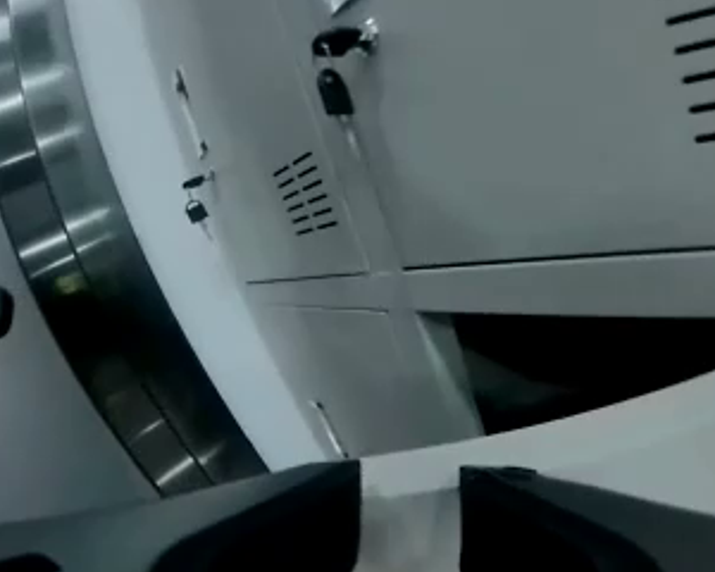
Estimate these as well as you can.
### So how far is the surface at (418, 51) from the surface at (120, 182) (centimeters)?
about 43.8 cm

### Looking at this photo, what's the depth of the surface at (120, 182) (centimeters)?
about 44.0 cm

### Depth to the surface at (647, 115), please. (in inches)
about 4.4 in

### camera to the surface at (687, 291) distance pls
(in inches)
about 4.8 in

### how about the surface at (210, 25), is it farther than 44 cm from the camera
no

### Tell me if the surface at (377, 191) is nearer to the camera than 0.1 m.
no

